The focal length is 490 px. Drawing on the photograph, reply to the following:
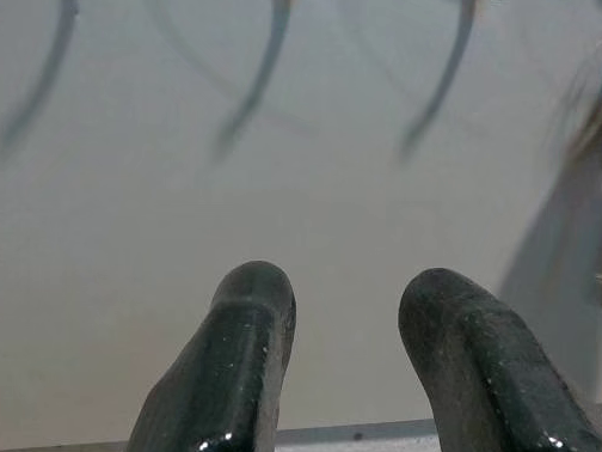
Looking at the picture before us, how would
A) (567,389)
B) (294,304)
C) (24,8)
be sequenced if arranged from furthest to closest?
(24,8), (294,304), (567,389)

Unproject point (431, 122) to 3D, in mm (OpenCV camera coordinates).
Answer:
(47, -37, 175)

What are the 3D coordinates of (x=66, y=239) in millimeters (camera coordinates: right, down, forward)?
(-78, 5, 164)

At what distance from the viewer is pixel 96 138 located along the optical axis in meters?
0.158

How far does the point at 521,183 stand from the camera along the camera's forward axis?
187mm

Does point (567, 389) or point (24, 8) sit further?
point (24, 8)

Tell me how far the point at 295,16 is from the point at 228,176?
0.184ft

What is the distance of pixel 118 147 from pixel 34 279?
0.054 m

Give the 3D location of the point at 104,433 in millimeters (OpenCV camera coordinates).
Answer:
(-76, 80, 186)

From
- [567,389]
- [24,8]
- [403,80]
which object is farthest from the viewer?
[403,80]

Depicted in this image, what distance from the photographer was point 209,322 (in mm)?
75

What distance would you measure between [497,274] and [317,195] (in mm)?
82

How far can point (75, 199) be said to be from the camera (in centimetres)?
16.2

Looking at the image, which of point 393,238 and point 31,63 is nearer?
point 31,63

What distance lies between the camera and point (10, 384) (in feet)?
0.575

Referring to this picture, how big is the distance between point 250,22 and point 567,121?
123mm

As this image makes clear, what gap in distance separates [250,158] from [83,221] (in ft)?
0.195

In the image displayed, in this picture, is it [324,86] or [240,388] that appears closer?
[240,388]

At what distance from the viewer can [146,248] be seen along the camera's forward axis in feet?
0.555

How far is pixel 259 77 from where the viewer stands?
6.38 inches

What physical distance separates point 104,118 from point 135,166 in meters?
0.017

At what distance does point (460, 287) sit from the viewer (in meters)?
0.088

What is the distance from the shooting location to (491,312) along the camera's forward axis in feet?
0.245
